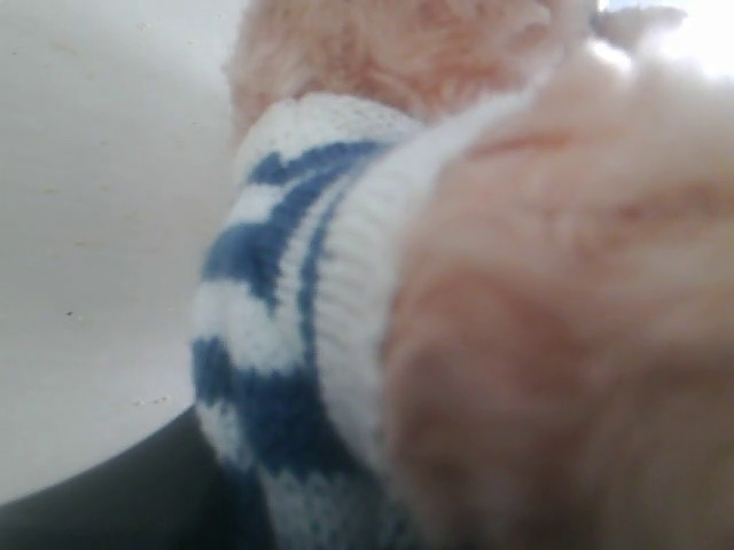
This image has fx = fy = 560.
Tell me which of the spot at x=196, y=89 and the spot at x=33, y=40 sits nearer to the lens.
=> The spot at x=33, y=40
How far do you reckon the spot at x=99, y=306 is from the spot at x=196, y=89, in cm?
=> 12.7 centimetres
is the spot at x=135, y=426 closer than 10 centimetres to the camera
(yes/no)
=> No
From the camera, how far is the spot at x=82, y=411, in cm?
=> 17.5 centimetres
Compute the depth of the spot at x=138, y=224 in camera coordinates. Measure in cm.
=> 21.6 centimetres
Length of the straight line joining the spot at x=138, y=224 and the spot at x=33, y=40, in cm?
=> 7.4 centimetres
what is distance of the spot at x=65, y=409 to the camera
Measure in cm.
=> 17.1 centimetres
